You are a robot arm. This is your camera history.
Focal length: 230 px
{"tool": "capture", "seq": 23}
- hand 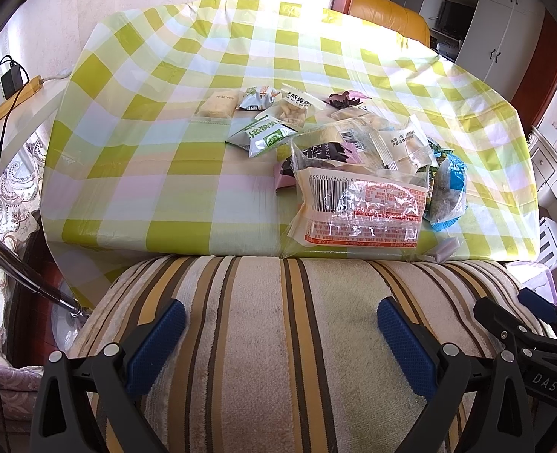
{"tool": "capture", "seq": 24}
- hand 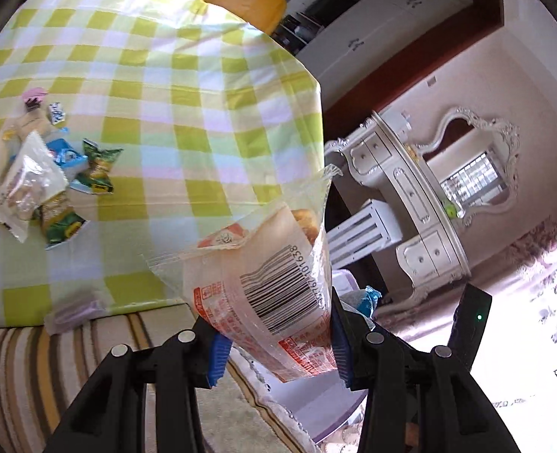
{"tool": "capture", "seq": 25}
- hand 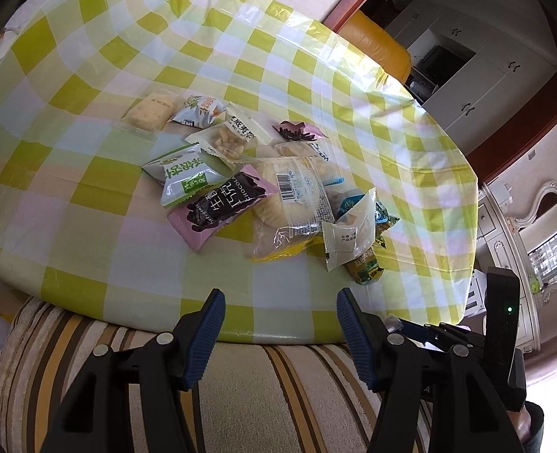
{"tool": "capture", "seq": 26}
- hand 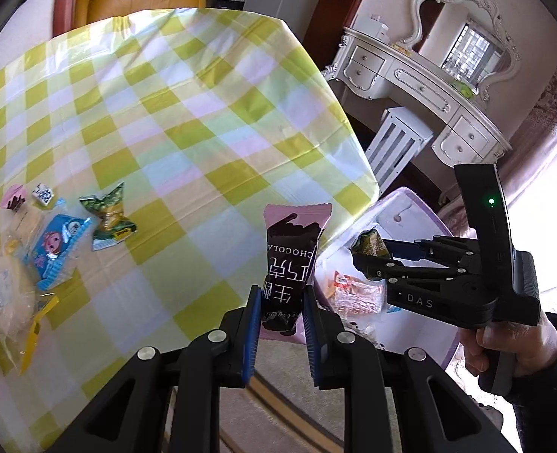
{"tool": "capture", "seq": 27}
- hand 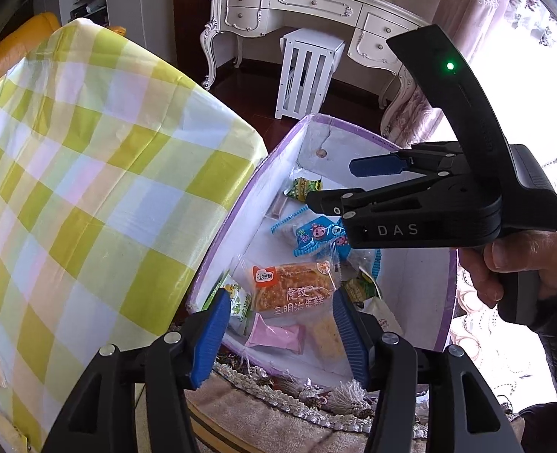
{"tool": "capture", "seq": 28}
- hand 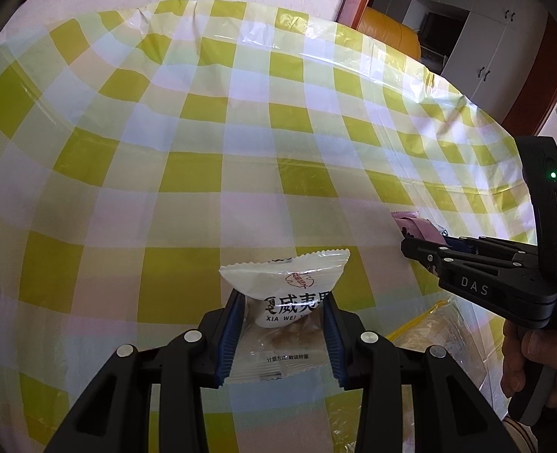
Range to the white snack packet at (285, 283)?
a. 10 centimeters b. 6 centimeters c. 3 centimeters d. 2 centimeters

a.

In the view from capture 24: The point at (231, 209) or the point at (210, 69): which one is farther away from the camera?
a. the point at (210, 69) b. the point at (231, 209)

a.

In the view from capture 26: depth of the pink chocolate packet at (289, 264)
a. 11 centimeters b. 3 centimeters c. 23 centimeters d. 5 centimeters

a.

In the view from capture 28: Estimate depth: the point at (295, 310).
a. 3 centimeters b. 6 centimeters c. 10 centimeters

c.

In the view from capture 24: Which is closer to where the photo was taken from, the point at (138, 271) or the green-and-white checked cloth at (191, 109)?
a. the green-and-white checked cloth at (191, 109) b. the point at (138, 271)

b.

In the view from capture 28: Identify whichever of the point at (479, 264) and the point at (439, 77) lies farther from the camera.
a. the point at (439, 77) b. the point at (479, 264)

a.

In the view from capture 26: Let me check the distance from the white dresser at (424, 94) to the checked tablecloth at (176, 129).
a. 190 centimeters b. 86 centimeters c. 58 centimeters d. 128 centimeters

d.

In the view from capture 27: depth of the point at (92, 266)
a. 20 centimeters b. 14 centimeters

b.

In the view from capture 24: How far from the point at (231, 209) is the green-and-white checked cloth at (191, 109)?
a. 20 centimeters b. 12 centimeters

a.

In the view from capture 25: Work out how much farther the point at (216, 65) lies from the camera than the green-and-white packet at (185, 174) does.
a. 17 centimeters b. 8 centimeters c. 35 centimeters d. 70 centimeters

a.

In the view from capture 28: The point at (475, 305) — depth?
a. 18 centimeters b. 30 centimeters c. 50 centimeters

a.

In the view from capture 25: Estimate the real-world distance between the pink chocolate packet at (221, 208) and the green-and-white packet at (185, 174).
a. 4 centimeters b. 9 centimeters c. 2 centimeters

a.

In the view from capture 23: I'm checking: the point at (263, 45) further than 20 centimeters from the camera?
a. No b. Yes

b.

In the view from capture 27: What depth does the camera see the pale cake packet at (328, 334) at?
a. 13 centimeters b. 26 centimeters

b.

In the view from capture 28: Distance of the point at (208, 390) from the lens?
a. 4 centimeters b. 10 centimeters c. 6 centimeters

b.

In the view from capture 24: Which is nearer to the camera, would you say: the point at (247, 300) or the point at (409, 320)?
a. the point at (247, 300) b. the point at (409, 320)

a.

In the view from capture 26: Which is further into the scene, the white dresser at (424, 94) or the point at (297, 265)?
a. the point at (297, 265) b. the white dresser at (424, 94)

b.

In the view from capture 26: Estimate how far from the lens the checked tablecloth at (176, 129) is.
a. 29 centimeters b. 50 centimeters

a.

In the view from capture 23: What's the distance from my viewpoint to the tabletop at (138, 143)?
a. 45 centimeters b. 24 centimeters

b.

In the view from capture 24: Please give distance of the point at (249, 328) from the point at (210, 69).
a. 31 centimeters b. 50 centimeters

b.

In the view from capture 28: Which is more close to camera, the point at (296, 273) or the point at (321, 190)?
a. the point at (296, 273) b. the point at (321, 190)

a.

